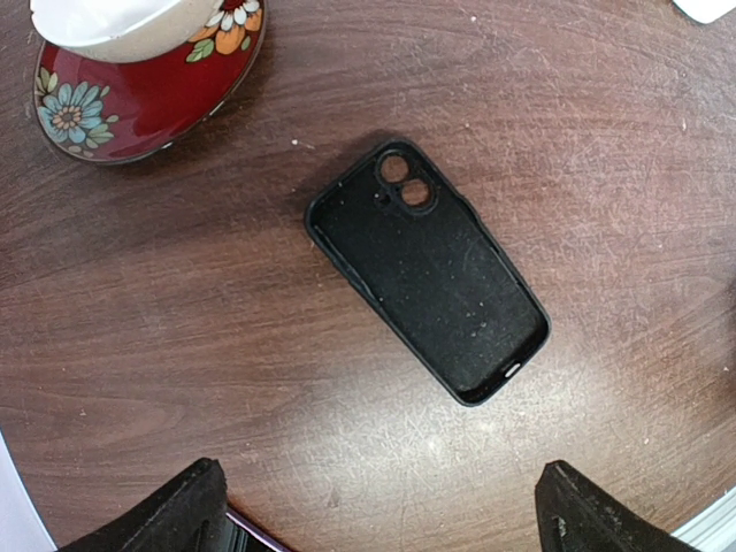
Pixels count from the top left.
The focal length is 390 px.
> In standard image coordinates, is the x value of the red floral bowl at pixel <108, 114> greater than half the image width?
no
> Suppose the left side of the image were blacked out. Would the part of the red floral bowl at pixel <108, 114> be hidden?
yes
